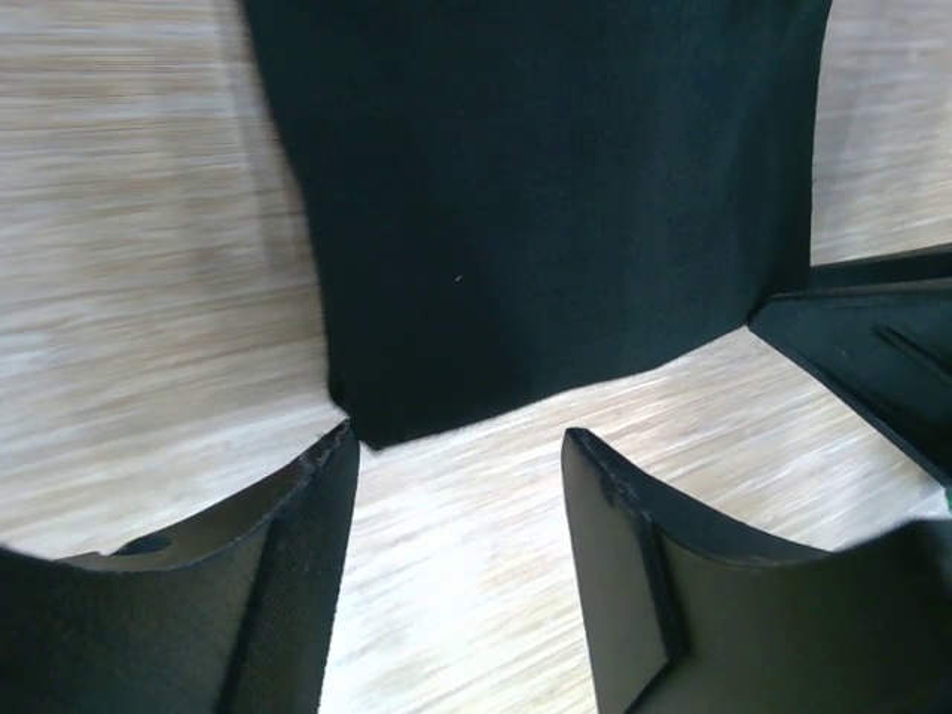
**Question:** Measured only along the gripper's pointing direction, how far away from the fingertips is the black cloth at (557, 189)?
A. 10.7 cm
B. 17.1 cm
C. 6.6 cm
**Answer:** C

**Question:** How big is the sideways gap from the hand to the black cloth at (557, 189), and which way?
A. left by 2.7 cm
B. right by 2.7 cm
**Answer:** B

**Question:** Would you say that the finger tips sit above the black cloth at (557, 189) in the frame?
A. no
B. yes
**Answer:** A

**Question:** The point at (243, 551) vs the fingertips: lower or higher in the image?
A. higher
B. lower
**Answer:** B

